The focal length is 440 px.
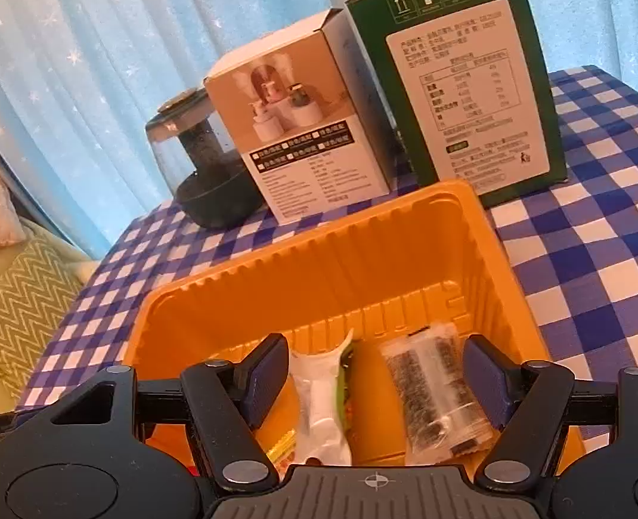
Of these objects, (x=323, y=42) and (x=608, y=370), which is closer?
(x=608, y=370)

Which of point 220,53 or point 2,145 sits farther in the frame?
point 2,145

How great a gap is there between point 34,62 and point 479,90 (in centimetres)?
114.8

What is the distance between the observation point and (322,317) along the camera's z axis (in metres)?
0.34

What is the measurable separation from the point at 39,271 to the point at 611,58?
142.5cm

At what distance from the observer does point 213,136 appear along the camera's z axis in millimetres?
518

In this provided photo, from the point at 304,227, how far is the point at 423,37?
24.7cm

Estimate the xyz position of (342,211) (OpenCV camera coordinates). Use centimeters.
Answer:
(2.5, -5.1, 47.3)

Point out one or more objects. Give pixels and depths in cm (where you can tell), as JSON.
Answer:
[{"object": "white-and-green packet", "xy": [320, 396], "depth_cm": 26.6}, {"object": "clear wrapped bar", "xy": [433, 389]}]

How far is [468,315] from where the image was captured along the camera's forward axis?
0.942 feet

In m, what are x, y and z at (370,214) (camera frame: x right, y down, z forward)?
(0.035, -0.031, 0.304)

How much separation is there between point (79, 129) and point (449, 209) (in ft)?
3.58

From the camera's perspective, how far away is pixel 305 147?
1.444 ft

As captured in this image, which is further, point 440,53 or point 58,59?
point 58,59

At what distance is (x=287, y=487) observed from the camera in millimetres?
56

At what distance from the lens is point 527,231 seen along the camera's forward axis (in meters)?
0.32

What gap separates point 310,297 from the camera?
338 millimetres

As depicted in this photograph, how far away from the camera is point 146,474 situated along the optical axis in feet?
0.19
